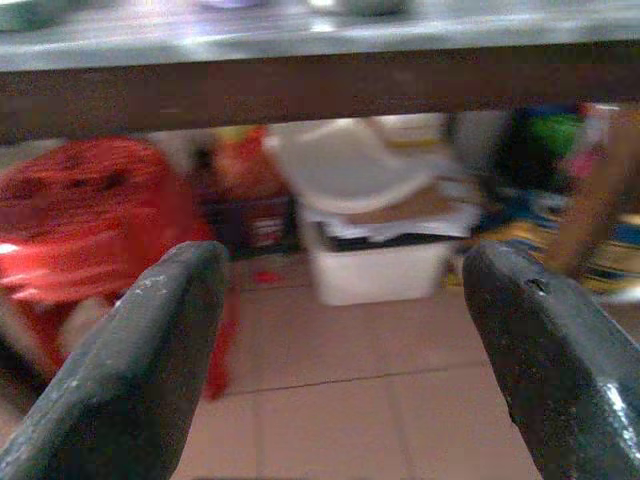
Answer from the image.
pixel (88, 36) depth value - 15 in
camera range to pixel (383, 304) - 40 in
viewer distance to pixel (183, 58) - 14 in
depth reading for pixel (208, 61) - 14 in
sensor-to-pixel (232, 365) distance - 36 in
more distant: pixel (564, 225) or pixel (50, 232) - pixel (564, 225)
